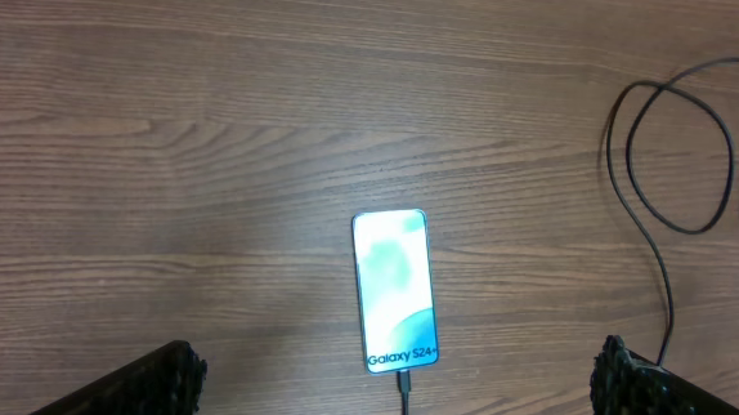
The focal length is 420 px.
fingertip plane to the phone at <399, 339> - 10in
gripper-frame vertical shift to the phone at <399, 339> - down 9in
